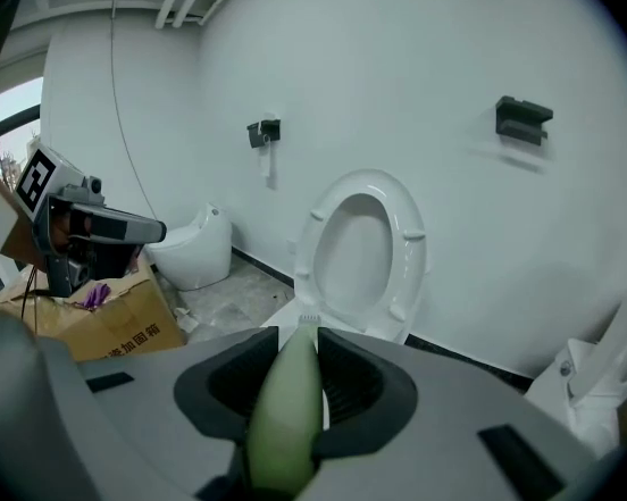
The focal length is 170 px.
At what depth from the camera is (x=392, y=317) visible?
0.393 m

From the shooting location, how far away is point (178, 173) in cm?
129.7

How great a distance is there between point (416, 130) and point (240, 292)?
1.410 metres

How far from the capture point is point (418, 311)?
2.469 ft

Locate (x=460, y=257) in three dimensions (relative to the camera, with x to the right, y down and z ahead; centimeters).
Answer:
(57.3, 3.0, 56.3)

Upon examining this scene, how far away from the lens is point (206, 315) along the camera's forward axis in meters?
0.994

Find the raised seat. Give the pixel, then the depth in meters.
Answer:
[409, 257], 0.353 meters

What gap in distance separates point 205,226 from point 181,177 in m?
0.799

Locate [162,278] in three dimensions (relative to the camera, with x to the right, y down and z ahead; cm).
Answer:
(-140.4, 28.0, 127.2)

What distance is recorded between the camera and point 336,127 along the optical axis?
0.652 m

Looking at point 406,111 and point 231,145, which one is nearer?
point 406,111

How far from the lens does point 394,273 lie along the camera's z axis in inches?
14.51

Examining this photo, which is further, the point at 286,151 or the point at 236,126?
the point at 236,126

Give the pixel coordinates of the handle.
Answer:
(287, 417)

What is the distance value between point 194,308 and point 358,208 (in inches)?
49.01

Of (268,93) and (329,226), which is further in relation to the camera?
(268,93)

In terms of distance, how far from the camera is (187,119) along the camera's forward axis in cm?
116.5

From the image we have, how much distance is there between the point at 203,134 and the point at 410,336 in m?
2.265

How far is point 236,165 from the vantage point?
3.742 feet
